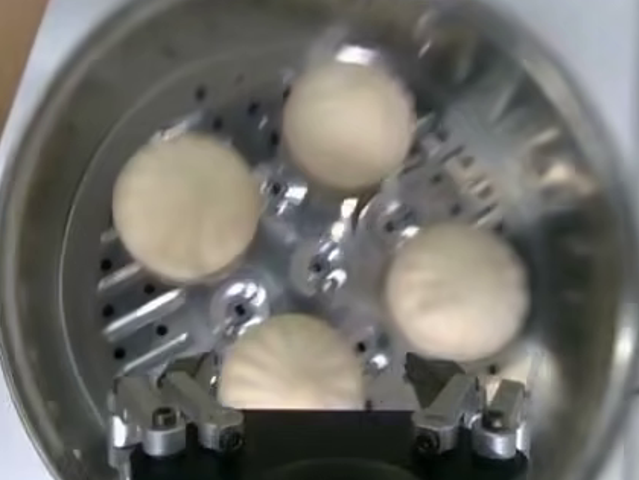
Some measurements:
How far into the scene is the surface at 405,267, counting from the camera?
10.8 in.
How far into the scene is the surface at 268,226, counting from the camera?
11.3 in.
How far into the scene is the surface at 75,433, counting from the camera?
8.0 in.
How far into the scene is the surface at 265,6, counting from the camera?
10.8 in.
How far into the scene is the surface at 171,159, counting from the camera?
9.5 in.
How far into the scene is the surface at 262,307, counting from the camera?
10.9 in.
